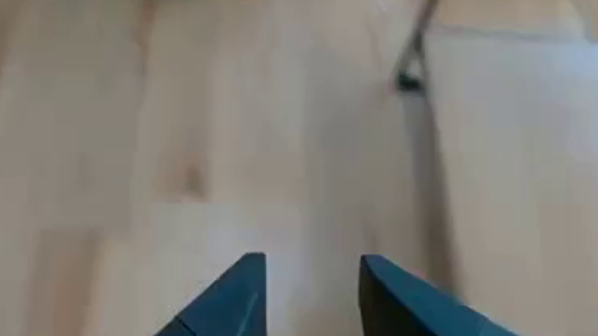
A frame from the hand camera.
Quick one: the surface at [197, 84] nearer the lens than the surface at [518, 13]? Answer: Yes.
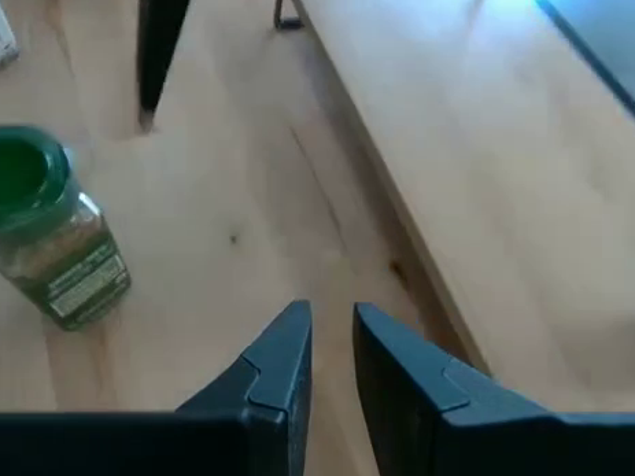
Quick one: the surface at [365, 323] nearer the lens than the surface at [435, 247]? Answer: Yes.
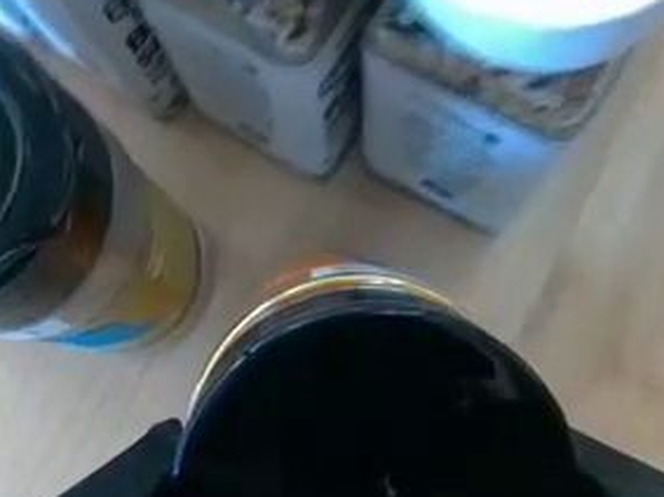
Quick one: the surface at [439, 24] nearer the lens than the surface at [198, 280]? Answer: Yes.
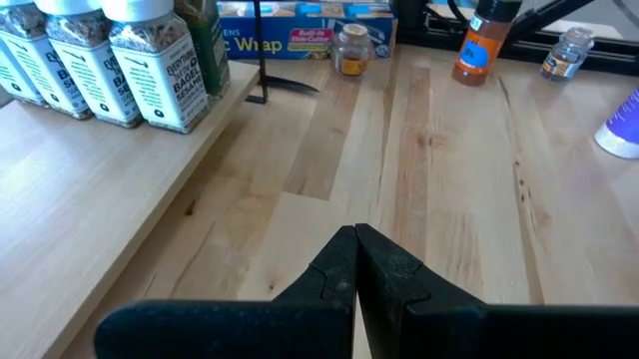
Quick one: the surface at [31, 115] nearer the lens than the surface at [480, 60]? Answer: Yes.
